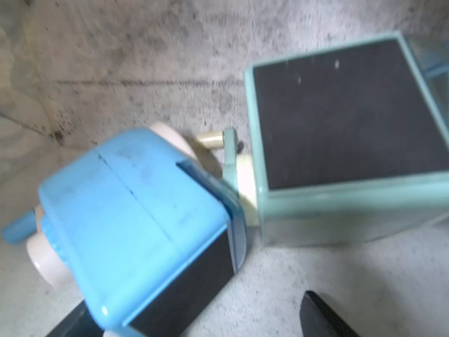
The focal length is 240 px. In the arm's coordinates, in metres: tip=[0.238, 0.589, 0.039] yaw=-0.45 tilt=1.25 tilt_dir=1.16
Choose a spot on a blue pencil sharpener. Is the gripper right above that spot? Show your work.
Blue pencil sharpener: pixel (143, 222)
Spot straight below the gripper: (206, 314)
Gap right in the image ≈ -0.016 m
Gap up in the image ≈ 0.015 m
Image right, in the arm's axes = (cos(yaw), sin(yaw)) = (cos(-0.45), sin(-0.45)) = (0.900, -0.435)
Image up, in the arm's axes = (-sin(yaw), cos(yaw)) = (0.435, 0.900)
Move = gap right · image right + gap up · image up = -0.016 · (0.900, -0.435) + 0.015 · (0.435, 0.900) = (-0.008, 0.020) m
Target = tip + move = (0.238, 0.589) + (-0.008, 0.020) = (0.230, 0.609) m
Distance to move = √((-0.008)² + 0.020²) = 0.022 m
Lined up (within 0.02 m)? 0.022 ≥ 0.02, so no
